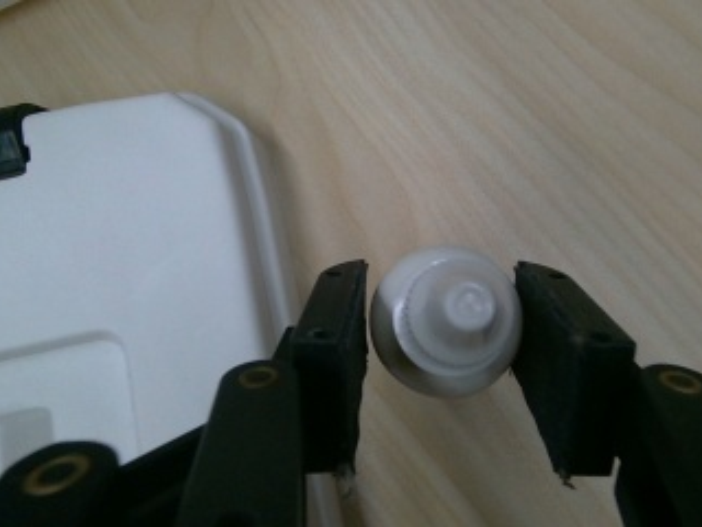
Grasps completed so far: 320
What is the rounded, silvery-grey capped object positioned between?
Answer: It is between the two black jaws of the gripper.
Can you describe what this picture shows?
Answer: A black two-jawed gripper is around a rounded, silvery-grey capped object above a pale wood-grain surface, with a white plastic case or lid to the left.
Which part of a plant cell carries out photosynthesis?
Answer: The chloroplast
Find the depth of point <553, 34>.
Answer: 0.154 m
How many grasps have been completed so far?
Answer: So far, 320 grasps have been completed.
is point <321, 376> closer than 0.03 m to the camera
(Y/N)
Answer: N
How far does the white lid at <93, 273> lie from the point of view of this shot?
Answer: 0.124 m
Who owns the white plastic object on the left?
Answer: The photo doesn't show who owns it, so I can't tell.
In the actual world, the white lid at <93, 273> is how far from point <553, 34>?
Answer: 0.157 m
